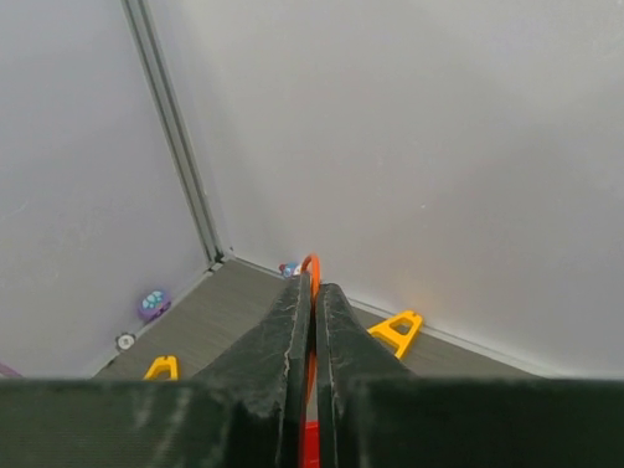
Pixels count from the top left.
[request] Depth to the point at (604, 36), please.
[reply] Close to 51.4 cm.
[request] How far away from the viewer does the point at (481, 81) sit?
[reply] 61.4 cm or so.
[request] How far is the point at (453, 274) located from the point at (514, 34)?
[reply] It comes to 36.9 cm.
